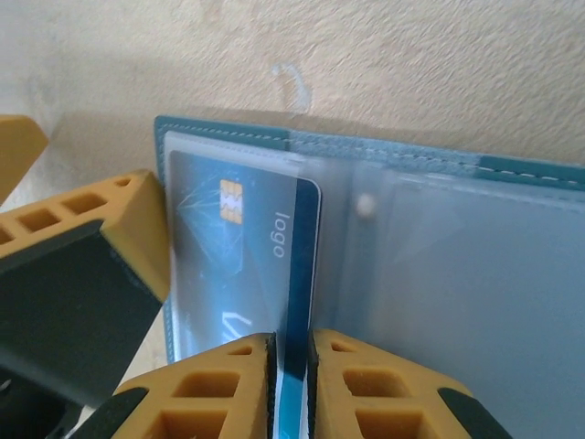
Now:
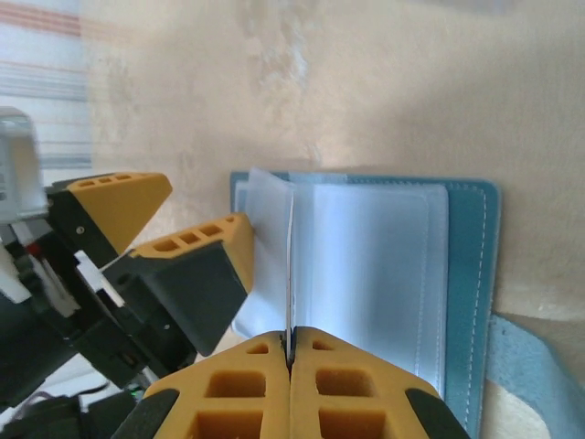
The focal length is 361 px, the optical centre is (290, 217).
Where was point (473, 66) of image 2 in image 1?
out of view
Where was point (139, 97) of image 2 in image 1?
out of view
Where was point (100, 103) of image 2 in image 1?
out of view
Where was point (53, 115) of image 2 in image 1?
out of view
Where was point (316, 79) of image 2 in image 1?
out of view
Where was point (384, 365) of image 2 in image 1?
on the gripper
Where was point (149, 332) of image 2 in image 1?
moved
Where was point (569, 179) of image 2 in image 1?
out of view
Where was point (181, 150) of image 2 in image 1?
[28, 71]
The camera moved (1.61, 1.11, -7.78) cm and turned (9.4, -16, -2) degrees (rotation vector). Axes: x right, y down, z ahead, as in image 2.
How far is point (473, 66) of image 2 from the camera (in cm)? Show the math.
Same point in image 1: out of view, so can't triangulate
Estimated depth ≈ 10.9 cm
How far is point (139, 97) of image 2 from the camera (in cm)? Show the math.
Same point in image 1: out of view, so can't triangulate
Estimated depth ≈ 36.4 cm
